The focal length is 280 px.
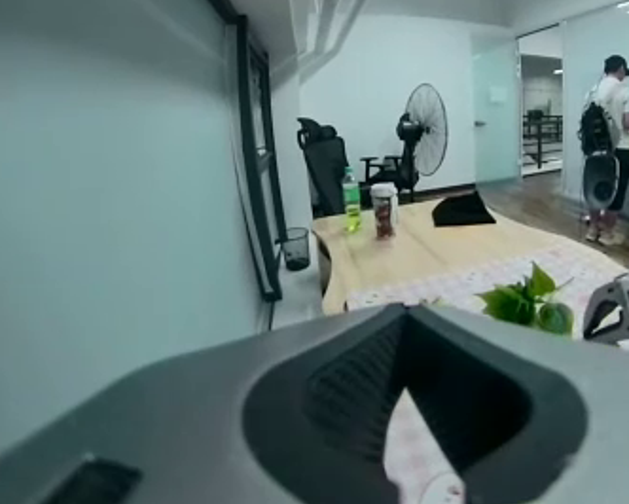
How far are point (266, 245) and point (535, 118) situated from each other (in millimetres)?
3926

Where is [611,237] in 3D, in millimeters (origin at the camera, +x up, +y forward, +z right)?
(-74, 1610, 2423)

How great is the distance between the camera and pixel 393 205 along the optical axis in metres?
0.910

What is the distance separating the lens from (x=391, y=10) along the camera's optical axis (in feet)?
8.359

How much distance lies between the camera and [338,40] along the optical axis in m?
2.353

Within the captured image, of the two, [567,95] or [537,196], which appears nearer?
[567,95]

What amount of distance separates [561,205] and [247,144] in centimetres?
328.1

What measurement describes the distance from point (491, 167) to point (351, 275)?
3650mm

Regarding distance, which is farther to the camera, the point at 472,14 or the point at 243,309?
the point at 472,14

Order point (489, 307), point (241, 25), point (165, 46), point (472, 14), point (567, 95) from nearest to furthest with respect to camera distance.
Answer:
point (489, 307), point (165, 46), point (241, 25), point (567, 95), point (472, 14)

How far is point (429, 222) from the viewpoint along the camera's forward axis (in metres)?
1.037

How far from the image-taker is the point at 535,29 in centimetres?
210.7

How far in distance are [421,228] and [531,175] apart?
3984 mm

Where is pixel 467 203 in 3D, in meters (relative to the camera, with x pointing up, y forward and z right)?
(0.181, 1.082, 0.635)

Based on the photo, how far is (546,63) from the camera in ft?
7.812

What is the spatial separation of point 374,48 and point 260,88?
1.689 metres

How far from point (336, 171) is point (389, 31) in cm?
188.6

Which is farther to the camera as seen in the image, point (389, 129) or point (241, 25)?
point (389, 129)

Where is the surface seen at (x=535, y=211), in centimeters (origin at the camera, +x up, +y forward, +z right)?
(31.7, 249.0, 235.8)

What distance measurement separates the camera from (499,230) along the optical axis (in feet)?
2.785

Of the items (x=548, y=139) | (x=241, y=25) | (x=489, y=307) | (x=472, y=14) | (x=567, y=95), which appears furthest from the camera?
(x=548, y=139)

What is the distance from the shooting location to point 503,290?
495 millimetres

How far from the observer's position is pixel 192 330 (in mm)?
928
